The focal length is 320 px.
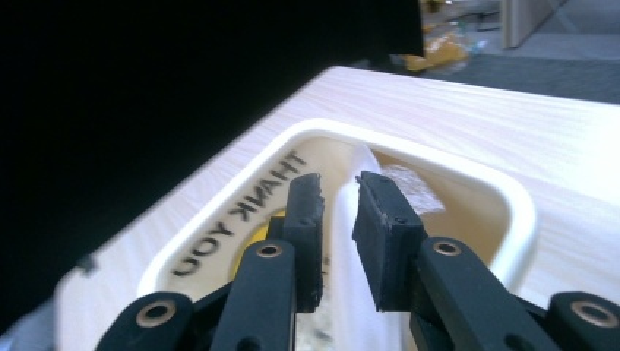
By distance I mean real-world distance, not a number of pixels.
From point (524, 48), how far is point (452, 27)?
0.49 metres

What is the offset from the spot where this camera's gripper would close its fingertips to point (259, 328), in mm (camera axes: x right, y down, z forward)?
(-17, 18, -62)

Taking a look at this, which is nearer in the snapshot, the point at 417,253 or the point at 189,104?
the point at 417,253

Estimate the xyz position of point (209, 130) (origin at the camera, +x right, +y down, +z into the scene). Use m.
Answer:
(-0.333, -0.149, 1.061)

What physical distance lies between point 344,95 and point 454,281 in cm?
49.7

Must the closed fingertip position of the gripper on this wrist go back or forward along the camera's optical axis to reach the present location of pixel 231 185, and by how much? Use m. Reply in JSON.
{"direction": "forward", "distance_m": 0.100}

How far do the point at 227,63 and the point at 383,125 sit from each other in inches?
29.62

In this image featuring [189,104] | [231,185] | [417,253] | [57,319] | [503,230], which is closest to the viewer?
[417,253]

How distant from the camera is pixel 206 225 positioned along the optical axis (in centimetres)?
20.1

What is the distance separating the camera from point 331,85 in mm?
575

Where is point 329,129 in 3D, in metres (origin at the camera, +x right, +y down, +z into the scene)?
(0.013, -0.030, 0.210)

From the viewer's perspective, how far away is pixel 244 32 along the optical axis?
101.8cm

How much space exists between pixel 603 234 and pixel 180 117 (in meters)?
1.01

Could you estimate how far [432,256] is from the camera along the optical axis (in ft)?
0.23

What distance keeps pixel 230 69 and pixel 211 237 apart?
93.7cm

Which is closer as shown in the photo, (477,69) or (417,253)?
(417,253)

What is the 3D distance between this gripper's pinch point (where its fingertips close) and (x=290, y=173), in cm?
11.9

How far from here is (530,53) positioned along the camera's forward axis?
1436 mm

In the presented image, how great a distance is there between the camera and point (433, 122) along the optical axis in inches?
15.81

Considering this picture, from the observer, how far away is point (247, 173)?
214mm

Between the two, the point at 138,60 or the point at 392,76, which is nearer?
the point at 392,76

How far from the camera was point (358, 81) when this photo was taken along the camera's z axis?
0.55m

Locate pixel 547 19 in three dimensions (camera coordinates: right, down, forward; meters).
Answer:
(1.172, -0.767, 1.553)

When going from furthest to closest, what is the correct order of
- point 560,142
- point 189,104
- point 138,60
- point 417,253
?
point 189,104 → point 138,60 → point 560,142 → point 417,253

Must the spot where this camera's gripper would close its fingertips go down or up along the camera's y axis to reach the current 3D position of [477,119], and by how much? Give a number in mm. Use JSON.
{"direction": "up", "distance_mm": 73}

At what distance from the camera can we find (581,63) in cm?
127.7
